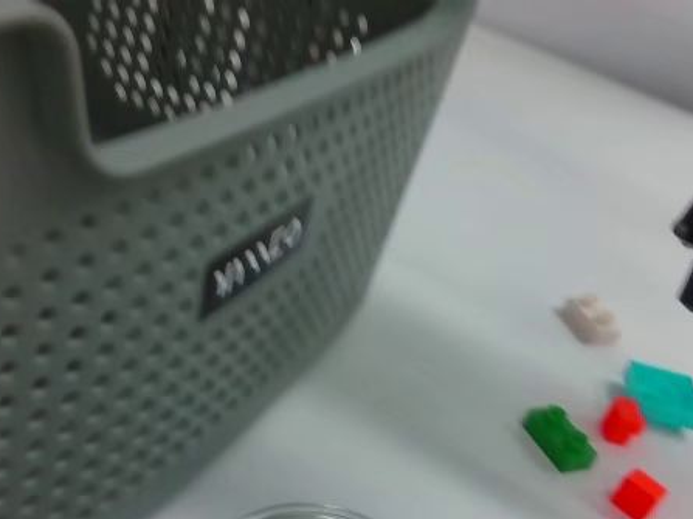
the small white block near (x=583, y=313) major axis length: 3.2 centimetres.
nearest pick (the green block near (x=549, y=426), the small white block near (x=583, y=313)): The green block.
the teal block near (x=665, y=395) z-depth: 44.2 centimetres.
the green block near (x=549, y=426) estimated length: 3.2 centimetres.
